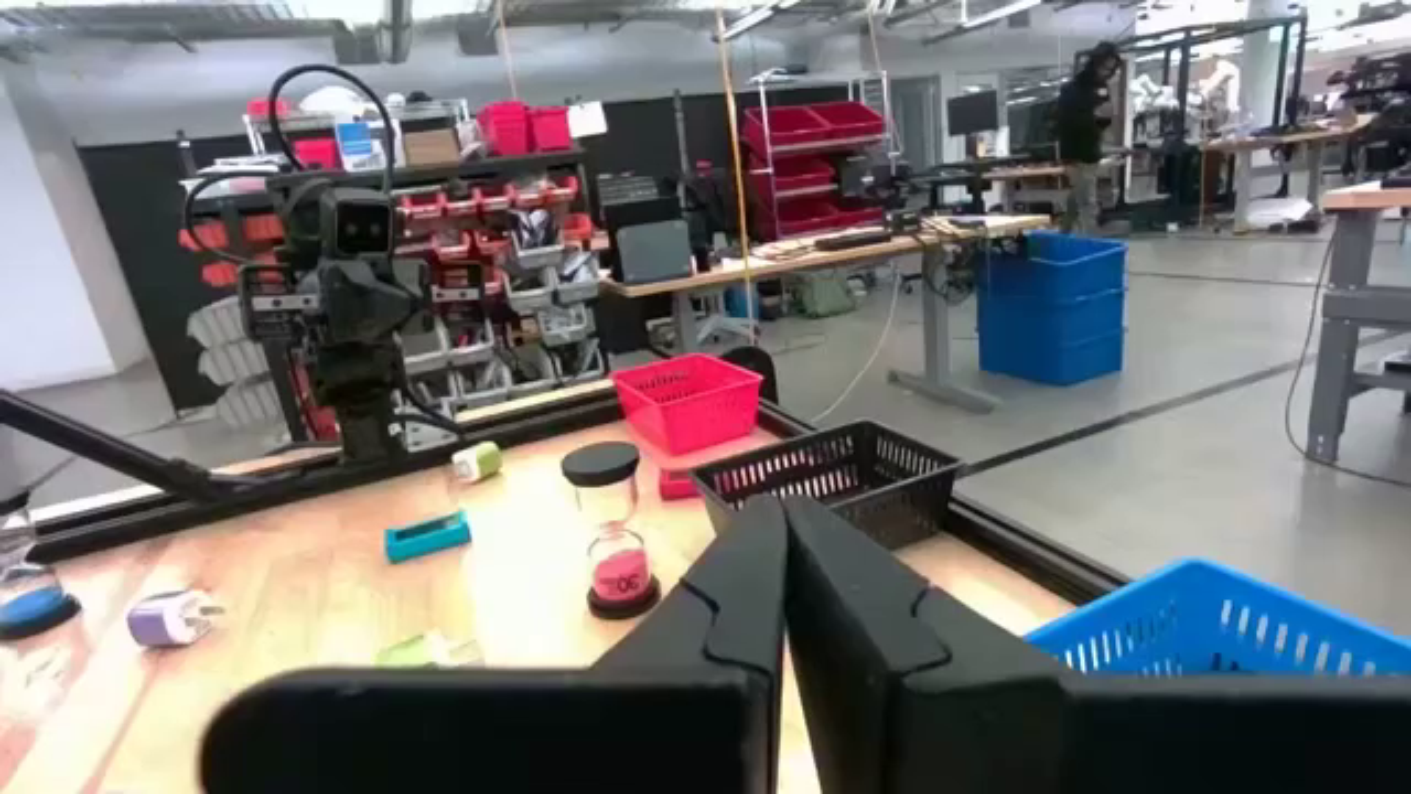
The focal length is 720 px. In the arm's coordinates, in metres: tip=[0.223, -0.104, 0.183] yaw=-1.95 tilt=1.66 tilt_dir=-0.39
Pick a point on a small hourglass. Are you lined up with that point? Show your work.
Small hourglass: at (600, 466)
Spot straight below the gripper: below the image
Error right in the image ≈ -0.084 m
Error up in the image ≈ 0.280 m
Image right, in the arm's axes = (cos(yaw), sin(yaw)) = (cos(-1.95), sin(-1.95)) = (-0.370, -0.929)
Image up, in the arm's axes = (-sin(yaw), cos(yaw)) = (0.929, -0.370)
Move = error right * image right + error up * image up = -0.084 * (-0.370, -0.929) + 0.280 * (0.929, -0.370) = (0.291, -0.026) m
Goal = tip + move = (0.223, -0.104) + (0.291, -0.026) = (0.514, -0.130) m
Length of the move = sqrt(0.291^2 + (-0.026)^2) = 0.292 m
Lined up (within 0.02 m)? 0.292 >= 0.02, so no
